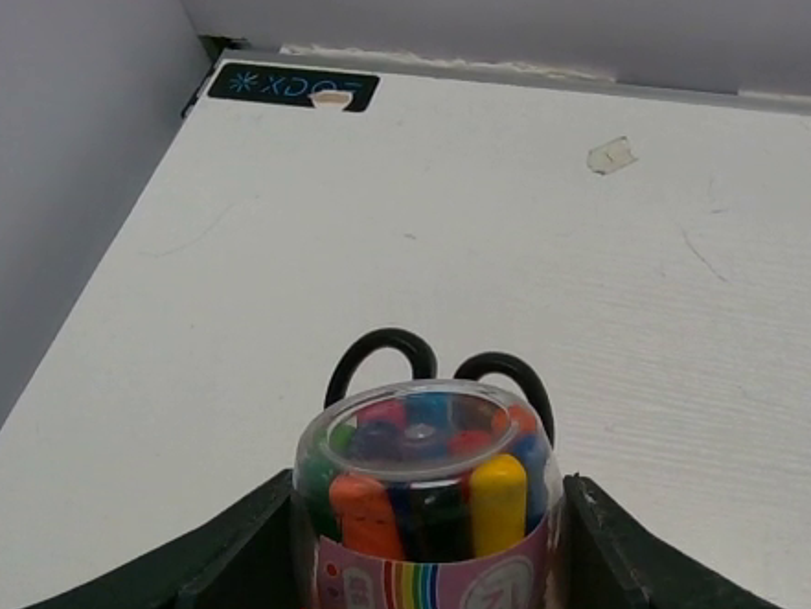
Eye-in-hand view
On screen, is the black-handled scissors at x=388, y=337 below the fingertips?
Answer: no
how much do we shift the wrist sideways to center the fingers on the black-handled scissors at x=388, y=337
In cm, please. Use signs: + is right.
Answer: -3.2
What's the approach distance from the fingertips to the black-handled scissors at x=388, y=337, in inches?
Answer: 6.8
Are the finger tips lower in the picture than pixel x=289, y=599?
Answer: no
